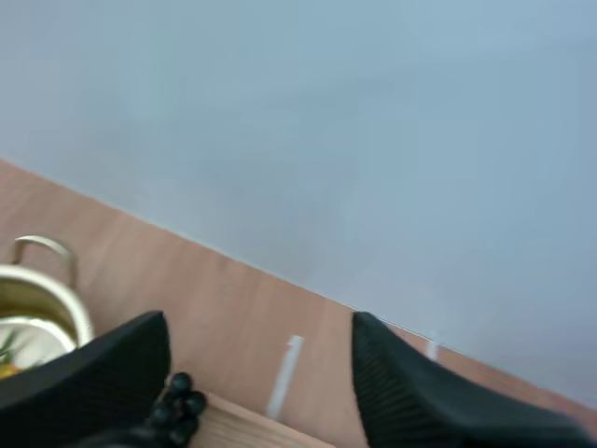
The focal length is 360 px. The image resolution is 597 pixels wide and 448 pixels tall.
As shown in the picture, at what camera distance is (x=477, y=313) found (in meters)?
0.370

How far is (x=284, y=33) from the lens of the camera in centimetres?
20.3

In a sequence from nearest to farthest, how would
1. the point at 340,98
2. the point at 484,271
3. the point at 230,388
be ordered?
the point at 340,98, the point at 484,271, the point at 230,388

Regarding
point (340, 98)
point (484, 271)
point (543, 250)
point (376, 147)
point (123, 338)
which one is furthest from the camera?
point (484, 271)

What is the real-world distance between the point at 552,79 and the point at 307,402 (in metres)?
0.340

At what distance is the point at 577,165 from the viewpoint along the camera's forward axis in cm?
21.1

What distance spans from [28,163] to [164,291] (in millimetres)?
223

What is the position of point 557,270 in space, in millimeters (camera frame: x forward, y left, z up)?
(285, -204, -34)

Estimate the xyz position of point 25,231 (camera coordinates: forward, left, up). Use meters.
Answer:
(0.390, 0.300, -0.003)

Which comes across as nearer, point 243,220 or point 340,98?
point 340,98

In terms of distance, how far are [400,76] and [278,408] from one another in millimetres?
320

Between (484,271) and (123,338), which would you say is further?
(484,271)

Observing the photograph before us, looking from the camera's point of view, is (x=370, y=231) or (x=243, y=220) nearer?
(x=370, y=231)

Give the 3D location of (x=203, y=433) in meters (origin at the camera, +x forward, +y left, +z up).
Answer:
(0.325, 0.088, -0.187)

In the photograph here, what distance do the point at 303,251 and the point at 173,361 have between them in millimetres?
170

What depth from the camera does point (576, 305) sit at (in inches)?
12.29

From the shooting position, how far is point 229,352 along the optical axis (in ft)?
1.240

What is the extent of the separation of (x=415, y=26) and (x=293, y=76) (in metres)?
0.076

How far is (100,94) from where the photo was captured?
28.8 centimetres

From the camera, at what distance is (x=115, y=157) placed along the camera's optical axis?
1.150ft

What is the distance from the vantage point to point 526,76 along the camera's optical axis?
0.182m

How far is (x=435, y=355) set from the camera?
43.6cm

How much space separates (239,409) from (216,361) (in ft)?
0.189
